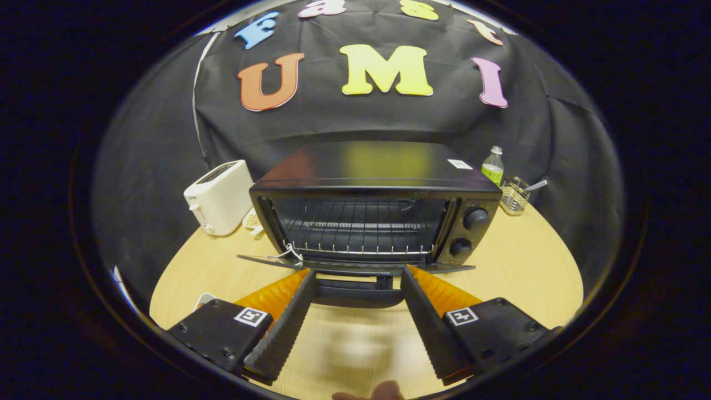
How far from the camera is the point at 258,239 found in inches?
14.49

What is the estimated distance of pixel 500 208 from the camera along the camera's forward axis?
1.325ft

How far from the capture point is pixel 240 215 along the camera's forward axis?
1.359 ft

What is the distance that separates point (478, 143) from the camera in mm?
598

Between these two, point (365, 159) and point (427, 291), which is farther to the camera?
point (365, 159)

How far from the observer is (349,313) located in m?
0.226

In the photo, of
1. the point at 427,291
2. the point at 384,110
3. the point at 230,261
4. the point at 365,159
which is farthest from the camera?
the point at 384,110

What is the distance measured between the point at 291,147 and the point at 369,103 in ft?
1.159

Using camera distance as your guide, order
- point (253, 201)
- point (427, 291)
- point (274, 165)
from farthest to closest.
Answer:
1. point (274, 165)
2. point (253, 201)
3. point (427, 291)

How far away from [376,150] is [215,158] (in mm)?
843

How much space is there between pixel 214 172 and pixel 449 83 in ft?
2.935

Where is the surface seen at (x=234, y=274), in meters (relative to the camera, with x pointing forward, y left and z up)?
(0.280, 0.255, -0.155)

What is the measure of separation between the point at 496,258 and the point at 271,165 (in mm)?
820

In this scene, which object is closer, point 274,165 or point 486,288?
point 486,288

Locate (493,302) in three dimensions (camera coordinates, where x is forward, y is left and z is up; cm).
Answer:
(6.5, -7.3, -5.9)

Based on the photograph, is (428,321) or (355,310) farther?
(355,310)

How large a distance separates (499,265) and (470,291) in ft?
0.316

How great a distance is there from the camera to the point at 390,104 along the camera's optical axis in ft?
1.828

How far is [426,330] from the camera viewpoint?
0.074m

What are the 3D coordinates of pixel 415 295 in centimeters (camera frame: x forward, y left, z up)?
(10.5, -3.7, -6.7)

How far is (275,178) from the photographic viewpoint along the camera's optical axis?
212mm

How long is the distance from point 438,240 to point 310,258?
0.207 m

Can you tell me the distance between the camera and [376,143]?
0.336 meters
